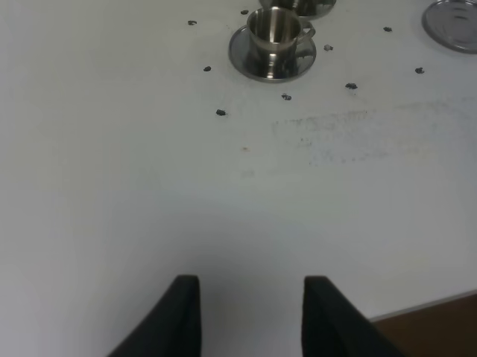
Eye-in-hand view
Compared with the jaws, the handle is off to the right.
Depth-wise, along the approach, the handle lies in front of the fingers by 0.399 m.
